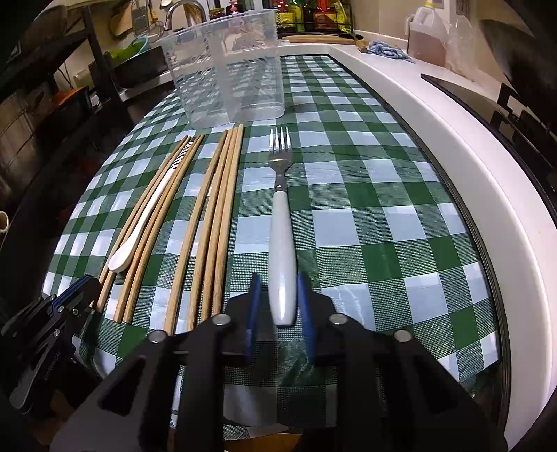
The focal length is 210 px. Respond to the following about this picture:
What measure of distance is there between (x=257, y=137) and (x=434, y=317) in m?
0.25

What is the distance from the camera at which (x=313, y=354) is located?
6.6 centimetres

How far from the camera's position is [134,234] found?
0.16m

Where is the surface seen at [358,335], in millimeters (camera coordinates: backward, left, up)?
(-69, -30, -40)

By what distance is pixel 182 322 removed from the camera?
0.397 ft

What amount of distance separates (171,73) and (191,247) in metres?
0.25

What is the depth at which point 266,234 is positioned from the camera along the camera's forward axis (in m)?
0.16

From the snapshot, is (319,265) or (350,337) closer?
(350,337)

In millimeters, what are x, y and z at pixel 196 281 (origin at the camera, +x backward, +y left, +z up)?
(-135, 56, -37)

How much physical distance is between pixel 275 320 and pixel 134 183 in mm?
238

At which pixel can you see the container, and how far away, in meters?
(226, 70), 0.211 meters

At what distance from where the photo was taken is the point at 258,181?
0.622 feet

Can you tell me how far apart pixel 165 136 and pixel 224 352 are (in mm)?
329

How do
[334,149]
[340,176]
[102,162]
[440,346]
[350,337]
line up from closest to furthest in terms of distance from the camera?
1. [350,337]
2. [440,346]
3. [340,176]
4. [334,149]
5. [102,162]

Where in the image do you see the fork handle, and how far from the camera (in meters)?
(282, 249), 0.135 meters

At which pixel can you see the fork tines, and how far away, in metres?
[280, 140], 0.224 metres

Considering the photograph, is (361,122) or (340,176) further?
(361,122)

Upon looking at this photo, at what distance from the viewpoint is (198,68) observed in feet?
0.68

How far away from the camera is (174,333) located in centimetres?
11.6

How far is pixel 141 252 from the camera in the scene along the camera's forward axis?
155 mm
